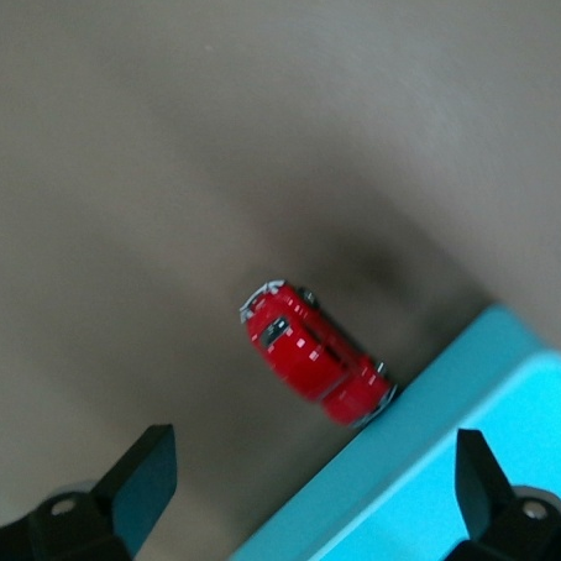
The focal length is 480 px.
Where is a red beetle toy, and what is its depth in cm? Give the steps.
Location: (300, 341)
Endpoints: (253, 293), (377, 414)
Apparent span = sqrt((377 - 253)**2 + (414 - 293)**2) = 173 px
True span ~ 11.5 cm
Distance from the camera = focal length * true span / apparent span = 480 * 11.5 / 173 = 31.9 cm
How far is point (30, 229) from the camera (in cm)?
32.0
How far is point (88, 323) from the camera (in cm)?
33.6
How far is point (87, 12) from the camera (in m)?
0.284
